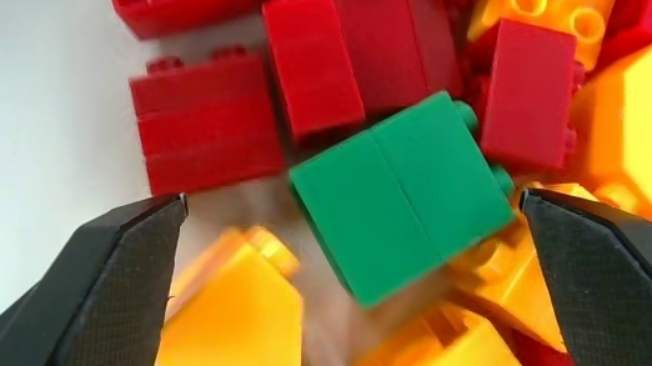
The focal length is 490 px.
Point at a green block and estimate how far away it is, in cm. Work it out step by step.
Position in the image: (374, 240)
Endpoints: (325, 152), (400, 287)
Size in the image = √((400 - 325)² + (287 - 152)²) = 154 px
Real size ≈ 3.1 cm
Distance from the camera = focal length · real size / size in the image = 490 · 3.1 / 154 = 9.9 cm
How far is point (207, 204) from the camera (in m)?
0.125
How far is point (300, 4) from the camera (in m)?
0.107
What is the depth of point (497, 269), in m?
0.104
